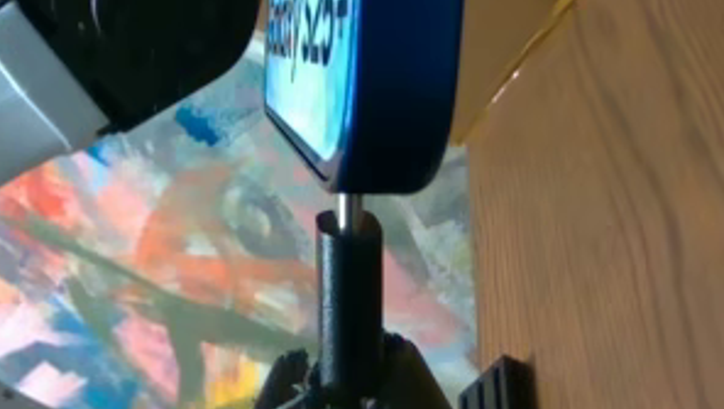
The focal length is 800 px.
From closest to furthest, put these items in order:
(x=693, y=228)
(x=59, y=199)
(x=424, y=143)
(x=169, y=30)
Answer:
(x=424, y=143) → (x=169, y=30) → (x=693, y=228) → (x=59, y=199)

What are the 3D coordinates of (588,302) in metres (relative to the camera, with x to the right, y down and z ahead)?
(0.157, 0.066, 0.570)

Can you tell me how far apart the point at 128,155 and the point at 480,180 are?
0.46m

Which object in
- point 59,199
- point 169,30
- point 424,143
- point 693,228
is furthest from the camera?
point 59,199

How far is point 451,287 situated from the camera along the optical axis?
1092mm

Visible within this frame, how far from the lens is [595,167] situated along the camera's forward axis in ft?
2.07

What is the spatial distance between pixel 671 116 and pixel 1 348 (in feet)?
3.70

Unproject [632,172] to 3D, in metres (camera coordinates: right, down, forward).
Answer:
(0.195, -0.024, 0.584)

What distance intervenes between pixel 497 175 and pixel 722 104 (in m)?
0.30

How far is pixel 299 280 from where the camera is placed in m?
1.12

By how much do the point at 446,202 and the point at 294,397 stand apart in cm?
93.5

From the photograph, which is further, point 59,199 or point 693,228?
point 59,199

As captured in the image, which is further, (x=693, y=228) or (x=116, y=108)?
(x=693, y=228)

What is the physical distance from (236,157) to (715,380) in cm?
67.8

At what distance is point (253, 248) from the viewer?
109.5 centimetres

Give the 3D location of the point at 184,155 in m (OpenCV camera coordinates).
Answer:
(-0.227, -0.063, 1.006)

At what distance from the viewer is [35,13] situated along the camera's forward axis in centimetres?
22.0

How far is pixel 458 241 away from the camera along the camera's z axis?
104.3 cm

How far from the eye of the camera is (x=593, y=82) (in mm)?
697

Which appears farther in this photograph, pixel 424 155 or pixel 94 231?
pixel 94 231

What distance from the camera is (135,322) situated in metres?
1.22

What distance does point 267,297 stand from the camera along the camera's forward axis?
3.784 feet

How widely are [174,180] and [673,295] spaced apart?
2.291 feet
